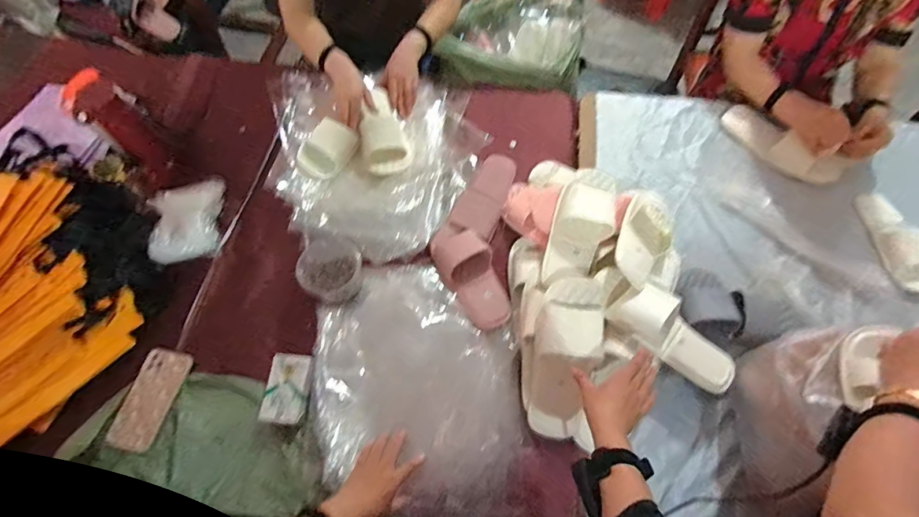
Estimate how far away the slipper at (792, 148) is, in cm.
99.3
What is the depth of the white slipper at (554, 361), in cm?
74.1
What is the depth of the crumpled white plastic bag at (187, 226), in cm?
88.5
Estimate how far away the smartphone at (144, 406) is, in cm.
75.1
